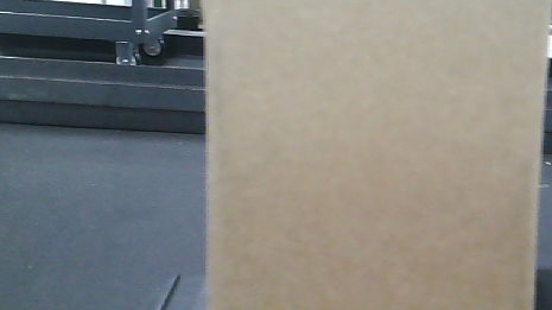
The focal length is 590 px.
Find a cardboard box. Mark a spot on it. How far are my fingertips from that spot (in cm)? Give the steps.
Where the fingertips would meet: at (361, 296), depth ≈ 12.0 cm
Cardboard box: at (373, 158), depth ≈ 9.2 cm
Ahead = object depth - fingertip depth = 9.2 - 12.0 = -2.8 cm
Right of the fingertips ≈ 0.2 cm
Down from the fingertips ≈ -2.9 cm
Distance = √(ahead² + right² + down²) = √((-2.8)² + 0.2² + (-2.9)²) = 4.0 cm
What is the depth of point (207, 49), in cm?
8.9
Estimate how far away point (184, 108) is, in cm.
101.5
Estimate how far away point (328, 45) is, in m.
0.09
